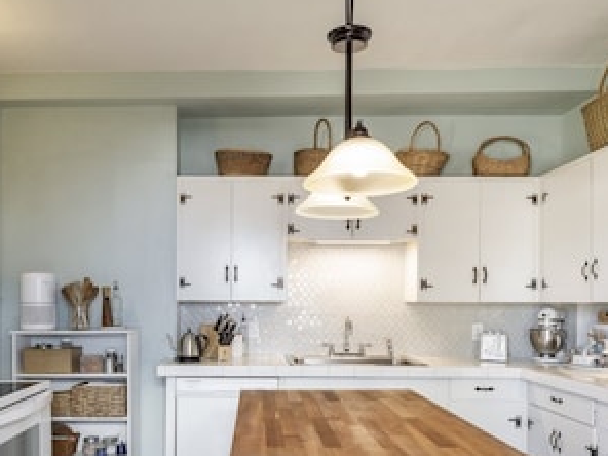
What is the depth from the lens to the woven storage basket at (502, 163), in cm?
413.3
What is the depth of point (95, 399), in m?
4.004
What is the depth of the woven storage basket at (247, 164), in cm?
414.1
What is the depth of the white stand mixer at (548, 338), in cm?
412.5
